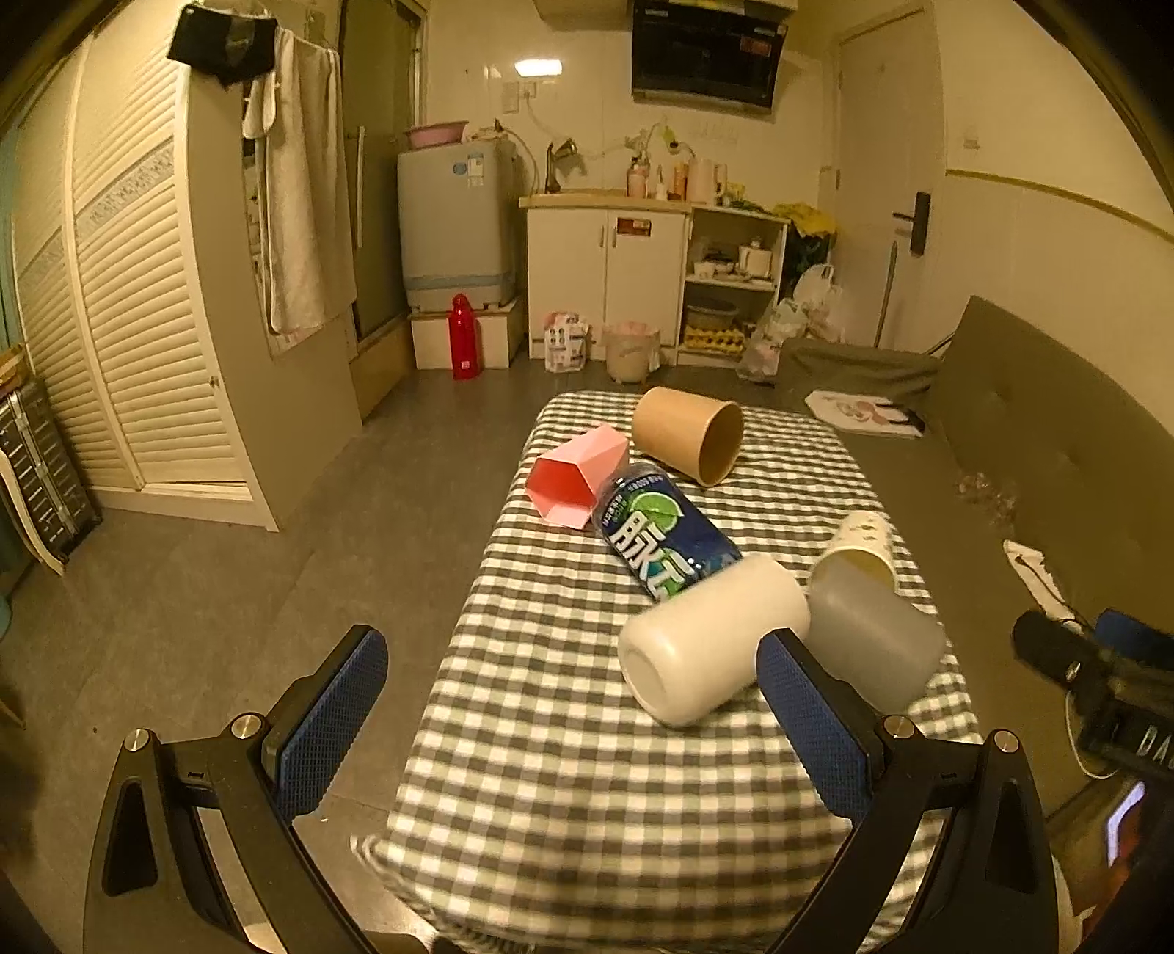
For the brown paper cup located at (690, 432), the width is 7.5 cm.
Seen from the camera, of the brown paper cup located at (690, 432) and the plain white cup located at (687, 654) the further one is the brown paper cup.
